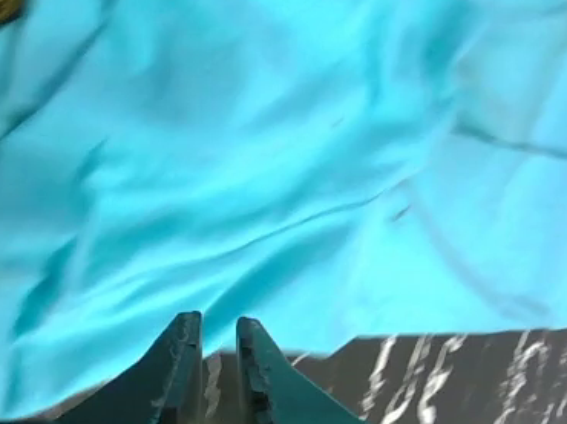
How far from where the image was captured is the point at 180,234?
213 millimetres

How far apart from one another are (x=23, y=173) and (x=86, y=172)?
0.063 feet

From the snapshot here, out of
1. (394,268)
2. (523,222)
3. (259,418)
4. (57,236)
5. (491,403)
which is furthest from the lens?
(491,403)

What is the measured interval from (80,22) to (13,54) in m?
0.021

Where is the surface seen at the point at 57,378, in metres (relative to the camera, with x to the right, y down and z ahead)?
(-0.077, 0.057, 0.194)

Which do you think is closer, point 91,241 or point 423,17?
point 91,241

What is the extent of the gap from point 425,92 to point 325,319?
118 millimetres

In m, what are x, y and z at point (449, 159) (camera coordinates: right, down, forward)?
(0.087, -0.027, 0.329)

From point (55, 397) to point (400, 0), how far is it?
0.206m

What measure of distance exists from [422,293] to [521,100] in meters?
0.124

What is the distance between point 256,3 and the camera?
208 millimetres

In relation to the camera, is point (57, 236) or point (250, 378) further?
point (57, 236)

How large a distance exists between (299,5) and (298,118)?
42 mm

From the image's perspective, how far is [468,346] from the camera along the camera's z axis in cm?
42.1

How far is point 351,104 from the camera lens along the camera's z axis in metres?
0.260

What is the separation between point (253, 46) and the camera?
21.2 centimetres

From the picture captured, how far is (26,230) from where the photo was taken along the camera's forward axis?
0.176 metres

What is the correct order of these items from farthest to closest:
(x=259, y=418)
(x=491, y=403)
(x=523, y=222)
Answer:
(x=491, y=403), (x=523, y=222), (x=259, y=418)

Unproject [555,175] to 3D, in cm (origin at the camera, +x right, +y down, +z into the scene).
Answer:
(18.2, -2.4, 42.2)

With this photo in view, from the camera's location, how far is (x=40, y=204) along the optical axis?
17.6 centimetres

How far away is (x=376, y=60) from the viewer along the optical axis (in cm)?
26.1

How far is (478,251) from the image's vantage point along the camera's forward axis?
0.383 meters

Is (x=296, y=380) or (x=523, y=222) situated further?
(x=523, y=222)
